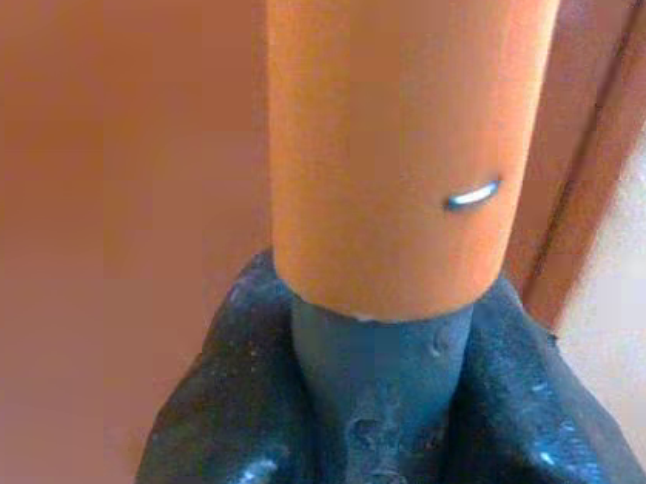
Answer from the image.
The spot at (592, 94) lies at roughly five hundred twenty-three millimetres from the camera.
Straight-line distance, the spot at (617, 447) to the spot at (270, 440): thirty-four millimetres.
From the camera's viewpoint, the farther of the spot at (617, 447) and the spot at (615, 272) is the spot at (615, 272).
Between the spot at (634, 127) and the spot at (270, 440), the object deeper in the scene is the spot at (634, 127).
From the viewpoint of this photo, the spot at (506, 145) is fifty-eight millimetres away.
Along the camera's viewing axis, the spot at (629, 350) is six hundred sixty millimetres out.
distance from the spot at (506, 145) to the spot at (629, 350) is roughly six hundred eighty-five millimetres
